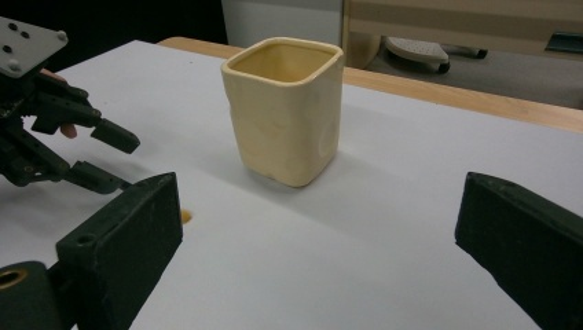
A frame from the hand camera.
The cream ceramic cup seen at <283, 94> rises 109 mm from the table.
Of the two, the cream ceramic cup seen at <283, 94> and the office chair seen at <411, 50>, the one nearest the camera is the cream ceramic cup.
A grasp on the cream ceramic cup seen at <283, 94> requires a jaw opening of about 93 mm.
